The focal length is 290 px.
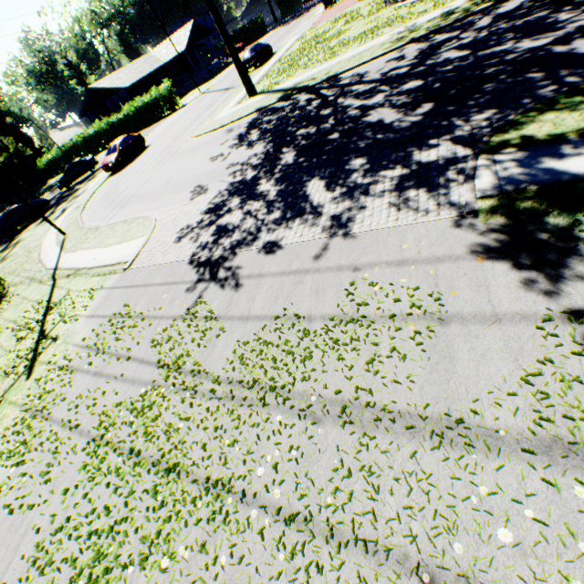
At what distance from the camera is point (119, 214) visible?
15148 millimetres

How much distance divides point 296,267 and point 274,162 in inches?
238

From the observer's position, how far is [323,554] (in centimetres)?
294

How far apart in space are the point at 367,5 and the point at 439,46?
20.8m

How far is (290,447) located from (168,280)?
6.07 meters

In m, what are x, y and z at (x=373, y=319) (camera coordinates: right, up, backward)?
(1.25, -0.42, -4.46)

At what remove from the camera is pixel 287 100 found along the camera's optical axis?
1558 cm

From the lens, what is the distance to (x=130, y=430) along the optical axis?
514 centimetres

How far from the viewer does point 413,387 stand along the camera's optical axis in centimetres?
360

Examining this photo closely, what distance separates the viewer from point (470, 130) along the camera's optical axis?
21.6ft

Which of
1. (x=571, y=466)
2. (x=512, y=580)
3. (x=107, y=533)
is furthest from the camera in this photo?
(x=107, y=533)

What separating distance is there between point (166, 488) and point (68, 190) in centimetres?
3728

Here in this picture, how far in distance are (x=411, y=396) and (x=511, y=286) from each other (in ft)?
6.62

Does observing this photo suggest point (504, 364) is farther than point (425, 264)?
No

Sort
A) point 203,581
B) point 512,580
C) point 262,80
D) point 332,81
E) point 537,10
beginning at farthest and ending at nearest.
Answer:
1. point 262,80
2. point 332,81
3. point 537,10
4. point 203,581
5. point 512,580

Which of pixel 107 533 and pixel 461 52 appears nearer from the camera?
pixel 107 533

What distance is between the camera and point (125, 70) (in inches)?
1742

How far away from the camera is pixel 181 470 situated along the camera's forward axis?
4219 mm

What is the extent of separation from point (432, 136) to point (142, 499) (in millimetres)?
9194

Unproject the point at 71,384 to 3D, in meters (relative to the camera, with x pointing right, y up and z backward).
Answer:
(-5.15, -2.16, -6.82)

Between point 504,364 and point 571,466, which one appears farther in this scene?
point 504,364

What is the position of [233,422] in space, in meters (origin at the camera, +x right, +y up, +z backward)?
(-0.88, -1.94, -4.37)

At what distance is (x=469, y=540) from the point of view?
2578 millimetres
